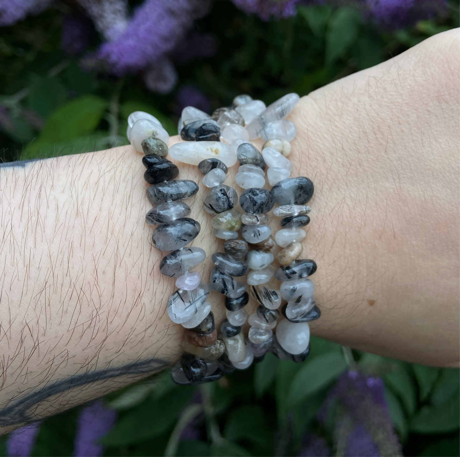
Check the length of the gray translucent bead at pixel <171, 190>. Tell me briefly.
Roughly 1.3 centimeters.
Find the distance between the polished stone bead at pixel <202, 152> and the camera. Tell me briefly.
I'd say 14.8 centimeters.
Please compute the straight-line distance between the gray translucent bead at pixel <171, 190> and the black stone bead at pixel <293, 190>. Tell me briefly.
Straight line: 3.0 centimeters.
